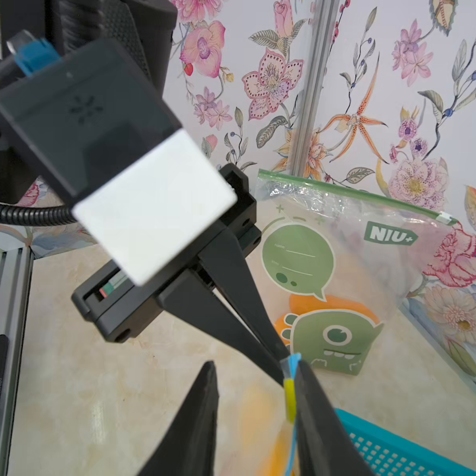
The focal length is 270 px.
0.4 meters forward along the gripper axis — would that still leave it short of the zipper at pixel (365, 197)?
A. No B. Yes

A. No

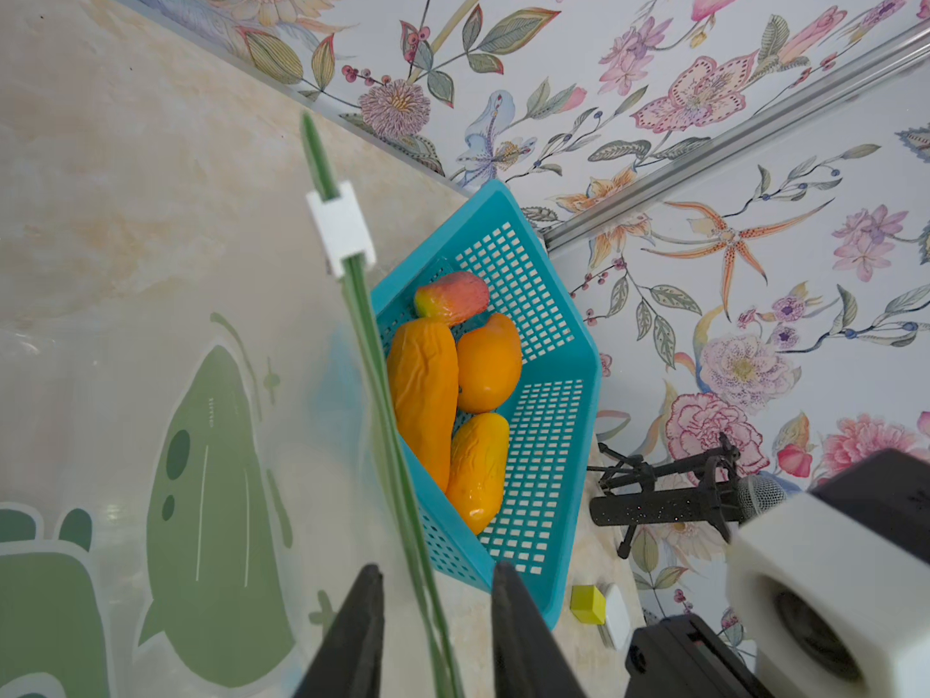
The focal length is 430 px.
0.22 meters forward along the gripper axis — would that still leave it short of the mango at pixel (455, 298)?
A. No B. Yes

B. Yes

